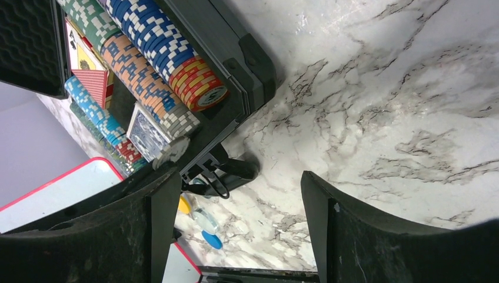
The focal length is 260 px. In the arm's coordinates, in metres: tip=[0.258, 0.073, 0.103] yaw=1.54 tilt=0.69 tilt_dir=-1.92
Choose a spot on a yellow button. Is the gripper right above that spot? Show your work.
Yellow button: at (186, 206)
Going straight down, the gripper lands at: (314, 109)
Gap right in the image ≈ -0.203 m
Gap up in the image ≈ -0.265 m
Image right, in the arm's axes = (cos(yaw), sin(yaw)) = (cos(1.54), sin(1.54)) = (0.031, 1.000)
Image up, in the arm's axes = (-sin(yaw), cos(yaw)) = (-1.000, 0.031)
Move = gap right * image right + gap up * image up = -0.203 * (0.031, 1.000) + (-0.265) * (-1.000, 0.031) = (0.259, -0.211) m
Goal = tip + move = (0.258, 0.073) + (0.259, -0.211) = (0.517, -0.138) m
Distance to move = sqrt(0.259^2 + (-0.211)^2) = 0.334 m
Lined up (within 0.02 m)? 0.334 >= 0.02, so no
